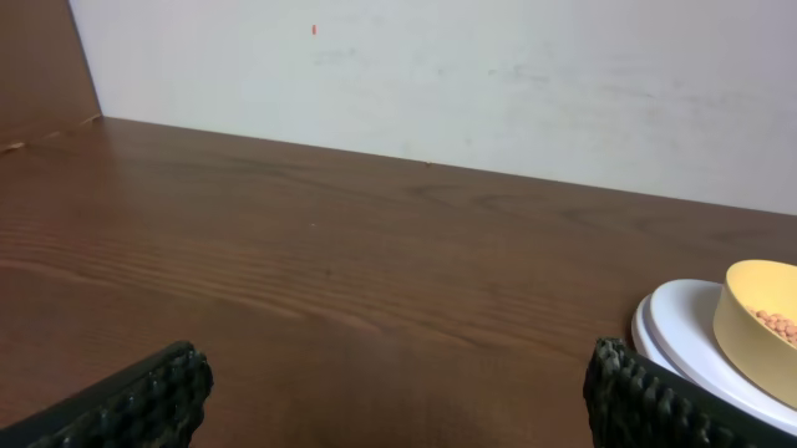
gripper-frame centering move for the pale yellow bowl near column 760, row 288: 28 cm to the right, 11 cm down
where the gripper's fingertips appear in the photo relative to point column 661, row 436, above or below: above
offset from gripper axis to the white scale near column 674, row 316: 21 cm to the right, 13 cm down
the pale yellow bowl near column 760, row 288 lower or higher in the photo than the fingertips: higher
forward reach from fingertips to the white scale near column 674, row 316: 18 cm
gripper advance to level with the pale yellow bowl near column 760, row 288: 19 cm
